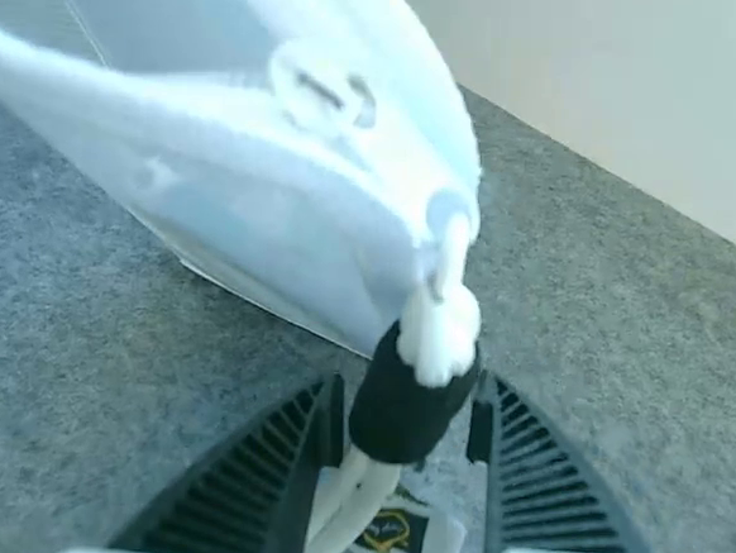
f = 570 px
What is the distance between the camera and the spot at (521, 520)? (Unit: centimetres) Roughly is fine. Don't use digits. nine centimetres
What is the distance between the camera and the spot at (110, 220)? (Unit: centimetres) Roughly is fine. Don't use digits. twenty-eight centimetres
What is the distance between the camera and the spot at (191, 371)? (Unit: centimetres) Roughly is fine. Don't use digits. twenty-three centimetres
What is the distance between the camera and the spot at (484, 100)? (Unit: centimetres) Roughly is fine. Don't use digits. forty-seven centimetres
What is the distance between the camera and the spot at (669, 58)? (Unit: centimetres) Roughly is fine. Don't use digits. thirty-six centimetres
